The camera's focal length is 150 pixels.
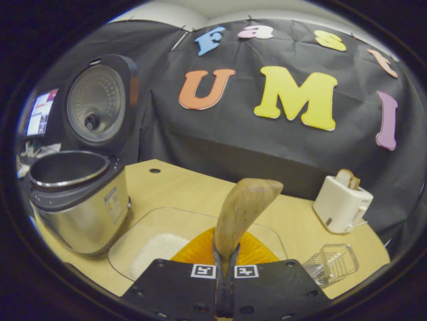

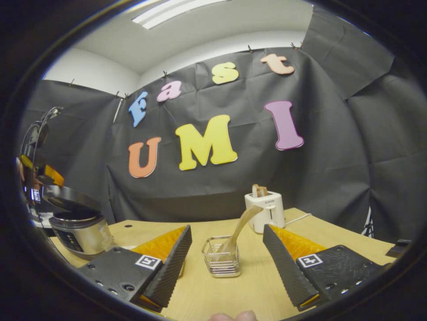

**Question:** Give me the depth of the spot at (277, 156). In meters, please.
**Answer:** 0.706

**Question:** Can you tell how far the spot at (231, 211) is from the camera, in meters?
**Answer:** 0.747

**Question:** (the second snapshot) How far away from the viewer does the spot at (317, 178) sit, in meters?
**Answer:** 0.617

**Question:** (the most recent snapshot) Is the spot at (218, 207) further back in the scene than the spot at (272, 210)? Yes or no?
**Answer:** Yes.

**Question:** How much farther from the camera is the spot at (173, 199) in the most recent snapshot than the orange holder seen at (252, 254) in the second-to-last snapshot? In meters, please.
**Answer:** 0.775

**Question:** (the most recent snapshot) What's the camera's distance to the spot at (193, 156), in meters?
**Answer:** 0.867

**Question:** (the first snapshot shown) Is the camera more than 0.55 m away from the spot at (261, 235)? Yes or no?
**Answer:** No.

